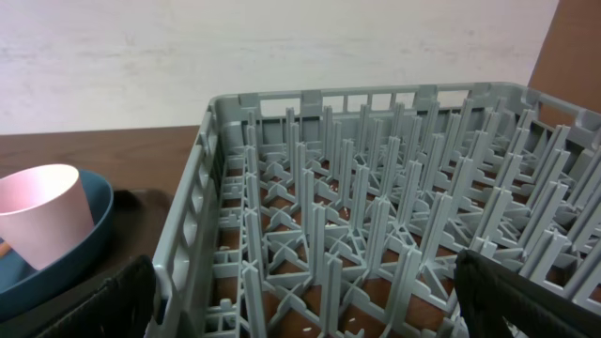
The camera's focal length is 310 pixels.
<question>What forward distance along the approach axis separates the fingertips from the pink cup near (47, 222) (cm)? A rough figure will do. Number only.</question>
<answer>14</answer>
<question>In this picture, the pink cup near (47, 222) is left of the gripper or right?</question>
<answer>left</answer>
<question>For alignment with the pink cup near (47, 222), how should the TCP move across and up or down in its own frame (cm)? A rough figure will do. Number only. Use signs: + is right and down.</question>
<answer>[-21, 8]</answer>
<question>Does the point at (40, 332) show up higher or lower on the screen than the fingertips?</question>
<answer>lower</answer>
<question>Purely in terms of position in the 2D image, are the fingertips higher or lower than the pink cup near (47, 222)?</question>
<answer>lower</answer>
